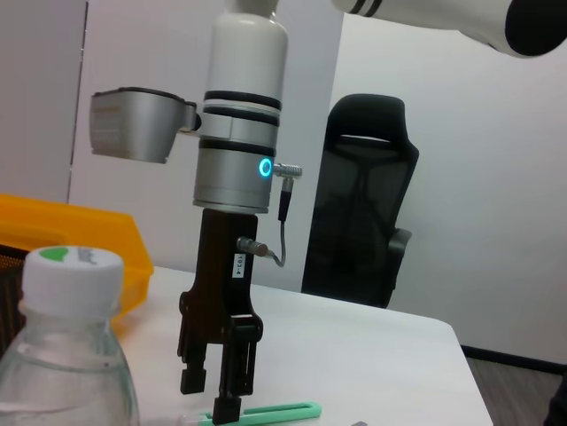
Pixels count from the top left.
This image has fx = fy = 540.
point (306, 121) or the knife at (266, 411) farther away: point (306, 121)
